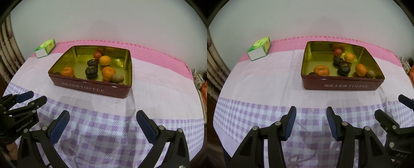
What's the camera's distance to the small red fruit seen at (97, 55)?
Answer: Maybe 277 mm.
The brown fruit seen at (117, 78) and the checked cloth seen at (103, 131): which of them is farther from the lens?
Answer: The brown fruit is farther.
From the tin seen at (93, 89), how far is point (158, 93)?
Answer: I get 198 mm.
